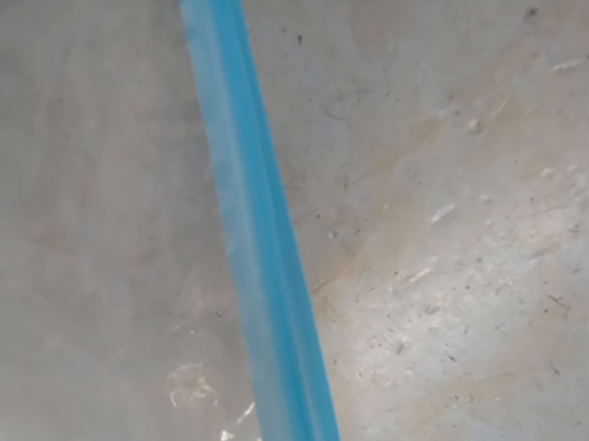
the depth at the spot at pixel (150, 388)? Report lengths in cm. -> 15.3 cm.
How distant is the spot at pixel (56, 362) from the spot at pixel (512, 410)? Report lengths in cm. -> 14.9 cm.
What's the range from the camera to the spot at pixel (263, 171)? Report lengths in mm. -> 130 mm.
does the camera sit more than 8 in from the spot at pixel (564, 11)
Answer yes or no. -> No.
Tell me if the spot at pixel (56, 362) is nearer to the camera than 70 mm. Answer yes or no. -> No.
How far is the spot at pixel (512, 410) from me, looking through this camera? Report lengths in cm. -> 14.8 cm.
